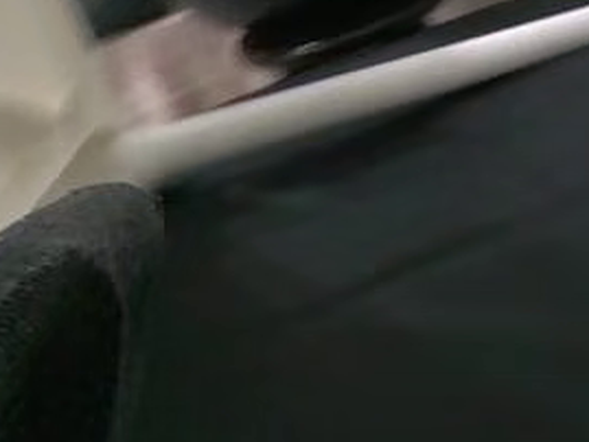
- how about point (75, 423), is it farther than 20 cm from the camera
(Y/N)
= N
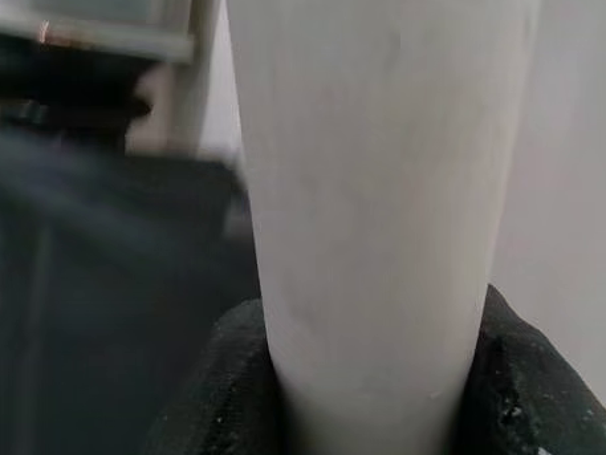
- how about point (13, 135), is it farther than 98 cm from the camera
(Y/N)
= N
